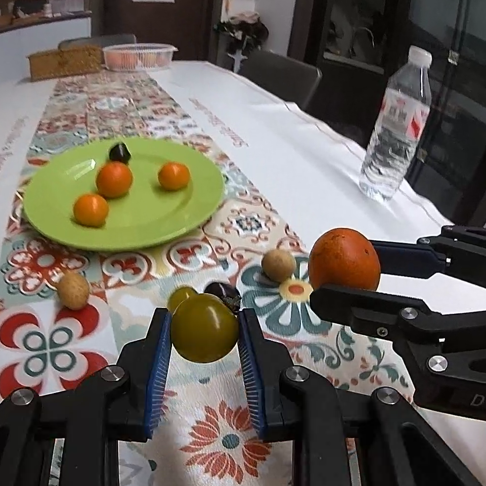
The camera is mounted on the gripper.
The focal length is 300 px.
Query: Toward the yellow-green tomato near (203,331): does the wicker box near (58,63) go closer to the camera or farther from the camera?
Result: Closer.
Query: Looking at the picture, is the green plate near (151,214) down or up from the wicker box near (58,63)? Just say which.
Result: Down.
Query: Find the yellow-green tomato near (203,331) in the image. Is the wicker box near (58,63) to the right or left of it?
Result: Left.
Query: Picture the camera frozen in place: which way must the green plate near (151,214) move to reach the horizontal centre of the image?
Result: Right.
Query: With fingers that open to 10mm, is the yellow-green tomato near (203,331) too wide for the gripper to close around it? Answer yes or no.
Result: Yes.
Query: Is the yellow-green tomato near (203,331) down or up from the wicker box near (58,63) as it appears in the image?
Result: Down.
